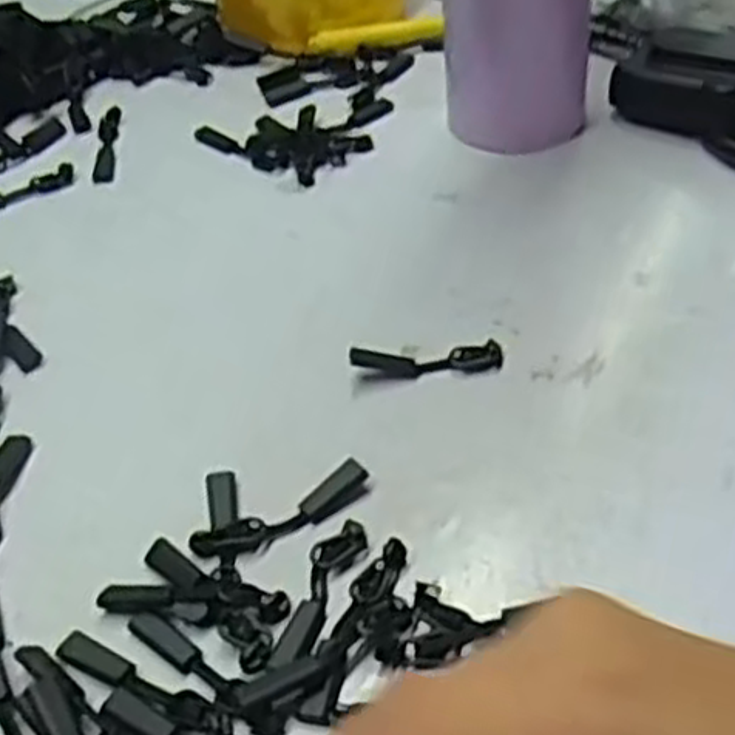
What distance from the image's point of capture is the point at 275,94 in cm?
52.5

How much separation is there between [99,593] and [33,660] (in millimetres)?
26

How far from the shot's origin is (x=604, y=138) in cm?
47.6

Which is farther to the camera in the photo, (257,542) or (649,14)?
(649,14)

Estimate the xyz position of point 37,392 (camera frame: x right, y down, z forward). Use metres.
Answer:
(-0.118, 0.009, 0.385)

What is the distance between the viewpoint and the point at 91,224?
462mm

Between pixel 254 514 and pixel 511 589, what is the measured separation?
8.6cm

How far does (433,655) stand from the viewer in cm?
29.0

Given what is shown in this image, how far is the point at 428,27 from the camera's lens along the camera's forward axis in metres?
0.55

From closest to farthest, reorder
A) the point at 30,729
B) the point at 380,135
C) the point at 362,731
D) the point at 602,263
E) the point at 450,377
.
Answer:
the point at 362,731 → the point at 30,729 → the point at 450,377 → the point at 602,263 → the point at 380,135

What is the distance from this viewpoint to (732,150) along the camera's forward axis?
0.44m

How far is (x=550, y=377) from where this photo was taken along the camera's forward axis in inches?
14.42

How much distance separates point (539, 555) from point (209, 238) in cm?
21.6

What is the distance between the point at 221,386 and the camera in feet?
1.26

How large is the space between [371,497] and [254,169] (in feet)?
0.66

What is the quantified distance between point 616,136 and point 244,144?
173mm

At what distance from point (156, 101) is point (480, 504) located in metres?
0.30

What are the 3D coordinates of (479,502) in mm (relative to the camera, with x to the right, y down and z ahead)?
(35, 42, 329)

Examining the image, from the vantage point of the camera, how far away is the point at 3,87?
523 mm

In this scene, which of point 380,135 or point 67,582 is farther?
point 380,135

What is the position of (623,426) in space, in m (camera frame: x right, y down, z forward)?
(0.085, 0.020, 0.347)

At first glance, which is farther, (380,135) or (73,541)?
(380,135)

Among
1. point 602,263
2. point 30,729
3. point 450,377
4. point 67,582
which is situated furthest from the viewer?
point 602,263
